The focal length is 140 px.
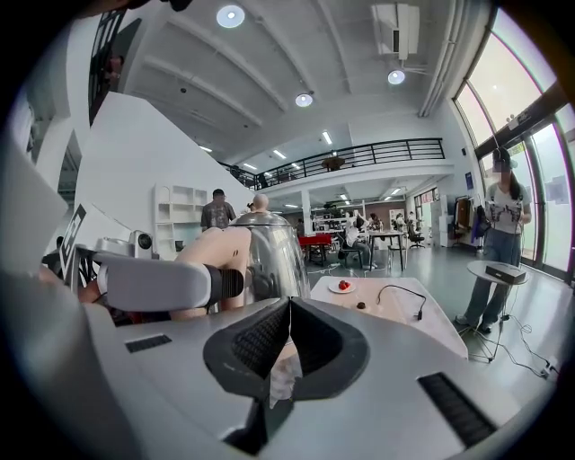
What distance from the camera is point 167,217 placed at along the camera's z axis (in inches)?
69.72

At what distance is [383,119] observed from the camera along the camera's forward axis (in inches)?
142.76

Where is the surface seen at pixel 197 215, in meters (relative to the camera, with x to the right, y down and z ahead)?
(-1.739, -0.279, 2.261)

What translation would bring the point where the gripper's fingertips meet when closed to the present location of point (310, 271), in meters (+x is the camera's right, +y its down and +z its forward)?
(0.472, 0.886, 2.847)

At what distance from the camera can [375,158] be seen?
3.83m

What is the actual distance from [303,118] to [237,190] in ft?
14.51

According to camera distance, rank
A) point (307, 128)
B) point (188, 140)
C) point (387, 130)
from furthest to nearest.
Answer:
point (307, 128) → point (387, 130) → point (188, 140)

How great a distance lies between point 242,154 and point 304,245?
6.38m

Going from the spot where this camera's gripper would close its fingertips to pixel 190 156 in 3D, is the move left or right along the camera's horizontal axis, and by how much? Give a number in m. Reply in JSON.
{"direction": "left", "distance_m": 1.998}

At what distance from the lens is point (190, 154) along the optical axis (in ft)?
7.18

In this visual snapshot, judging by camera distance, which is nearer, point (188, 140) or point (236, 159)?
point (188, 140)

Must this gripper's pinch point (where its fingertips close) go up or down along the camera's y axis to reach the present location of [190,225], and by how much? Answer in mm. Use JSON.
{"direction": "up", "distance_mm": 127}

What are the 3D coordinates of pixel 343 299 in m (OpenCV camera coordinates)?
(0.274, 0.354, 0.620)

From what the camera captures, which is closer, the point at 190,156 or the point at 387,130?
the point at 190,156

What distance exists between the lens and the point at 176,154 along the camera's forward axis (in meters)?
1.92

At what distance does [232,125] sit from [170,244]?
5.88 m

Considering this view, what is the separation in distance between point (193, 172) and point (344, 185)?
15.282 ft

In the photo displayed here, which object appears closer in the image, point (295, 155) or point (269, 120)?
point (269, 120)

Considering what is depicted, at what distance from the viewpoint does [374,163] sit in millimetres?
3711

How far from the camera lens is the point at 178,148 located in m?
1.94

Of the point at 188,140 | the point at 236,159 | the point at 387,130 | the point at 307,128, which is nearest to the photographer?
the point at 188,140

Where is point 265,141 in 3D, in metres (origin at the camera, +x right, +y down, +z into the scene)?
(-1.186, -4.345, 5.920)

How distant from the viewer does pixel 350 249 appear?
281.5cm

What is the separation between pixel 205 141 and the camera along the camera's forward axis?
5.46 metres

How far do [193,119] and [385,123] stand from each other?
7.64 m

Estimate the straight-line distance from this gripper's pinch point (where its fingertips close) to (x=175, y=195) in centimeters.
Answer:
273.0

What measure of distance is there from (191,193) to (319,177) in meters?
3.90
